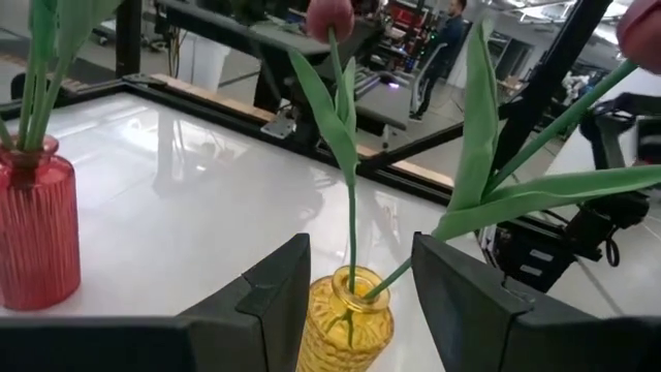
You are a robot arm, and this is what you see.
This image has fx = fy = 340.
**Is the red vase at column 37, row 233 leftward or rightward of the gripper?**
Left

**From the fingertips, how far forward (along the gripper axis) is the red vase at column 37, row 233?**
~0.113m

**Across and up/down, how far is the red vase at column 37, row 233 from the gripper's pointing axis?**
0.221m left / 0.054m down

